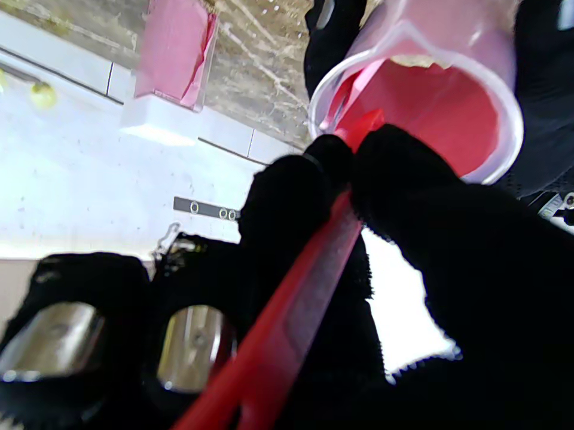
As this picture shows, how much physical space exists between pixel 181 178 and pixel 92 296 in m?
0.74

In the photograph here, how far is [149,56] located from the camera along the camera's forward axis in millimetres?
296

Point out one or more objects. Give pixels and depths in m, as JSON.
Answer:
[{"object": "red scoop", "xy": [305, 287], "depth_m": 0.074}]

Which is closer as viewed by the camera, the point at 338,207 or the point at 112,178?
the point at 338,207

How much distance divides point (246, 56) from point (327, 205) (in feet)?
1.21

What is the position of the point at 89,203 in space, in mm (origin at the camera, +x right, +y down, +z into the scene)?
(-373, -22, 590)

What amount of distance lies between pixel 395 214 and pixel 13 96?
654mm

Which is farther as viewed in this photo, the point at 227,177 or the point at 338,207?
the point at 227,177

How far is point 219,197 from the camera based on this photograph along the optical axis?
857 millimetres

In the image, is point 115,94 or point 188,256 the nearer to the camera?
point 188,256

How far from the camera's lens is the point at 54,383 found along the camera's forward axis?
5.1 cm

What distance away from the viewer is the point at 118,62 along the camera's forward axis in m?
0.50

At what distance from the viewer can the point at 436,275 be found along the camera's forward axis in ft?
0.22

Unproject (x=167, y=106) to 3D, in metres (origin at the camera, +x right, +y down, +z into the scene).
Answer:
(-0.110, -0.100, 0.292)

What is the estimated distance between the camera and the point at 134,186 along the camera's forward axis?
2.180 feet

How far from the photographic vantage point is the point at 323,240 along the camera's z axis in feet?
0.27

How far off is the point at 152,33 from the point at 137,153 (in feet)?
1.37

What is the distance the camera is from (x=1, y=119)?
480mm
